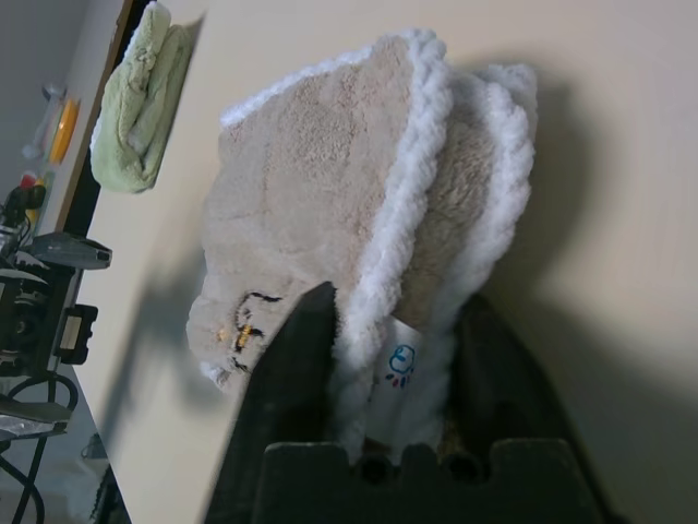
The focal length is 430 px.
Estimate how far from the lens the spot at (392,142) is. 100 mm.
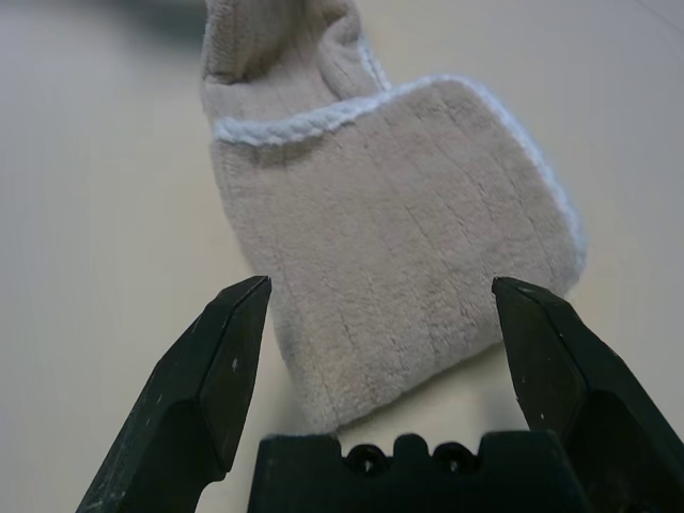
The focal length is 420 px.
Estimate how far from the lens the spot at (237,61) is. 239 mm.
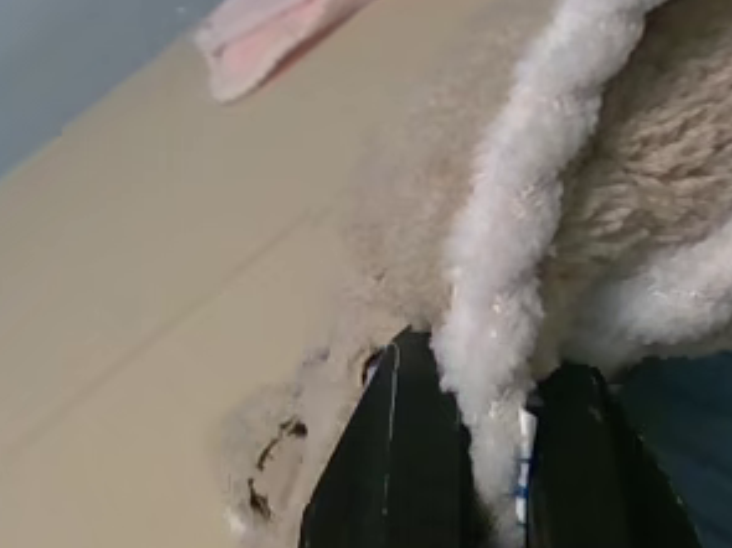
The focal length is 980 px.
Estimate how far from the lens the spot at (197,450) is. 371 mm.
